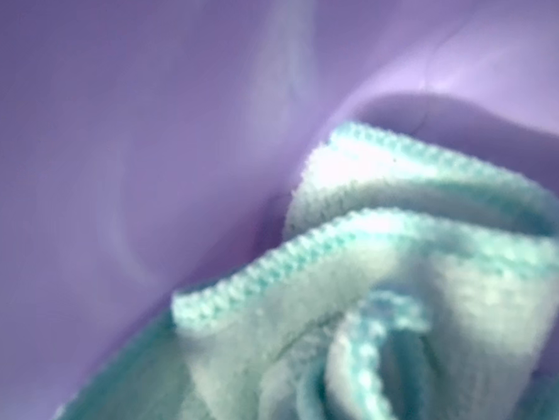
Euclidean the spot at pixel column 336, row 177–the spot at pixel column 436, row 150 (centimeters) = 1.9
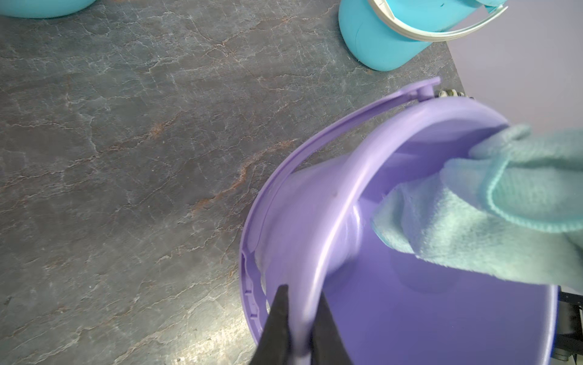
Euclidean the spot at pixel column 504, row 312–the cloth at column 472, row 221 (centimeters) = 9.7
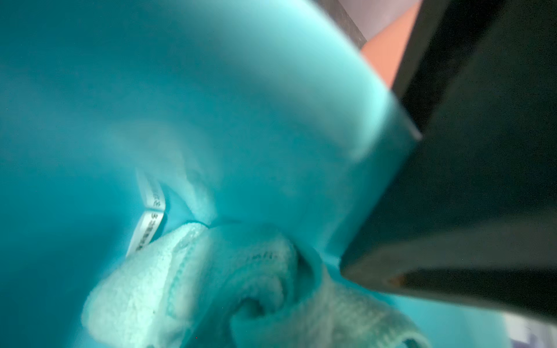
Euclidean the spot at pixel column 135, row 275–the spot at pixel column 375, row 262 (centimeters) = 10.0
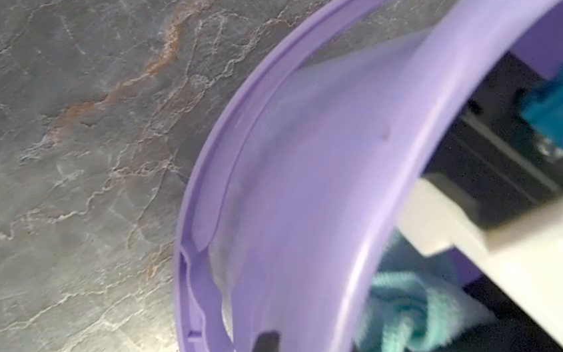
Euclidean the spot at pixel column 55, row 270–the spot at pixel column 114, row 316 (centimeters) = 3.8
